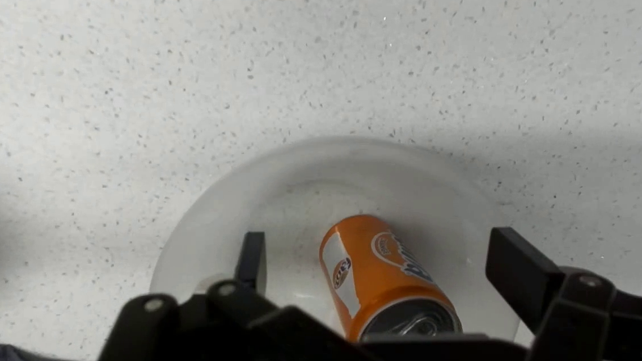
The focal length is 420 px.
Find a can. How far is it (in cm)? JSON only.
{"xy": [375, 266], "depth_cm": 22.8}
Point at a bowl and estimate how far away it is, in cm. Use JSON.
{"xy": [353, 156], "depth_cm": 27.7}
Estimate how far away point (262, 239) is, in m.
0.150
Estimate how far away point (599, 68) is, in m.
0.269
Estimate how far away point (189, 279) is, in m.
0.294
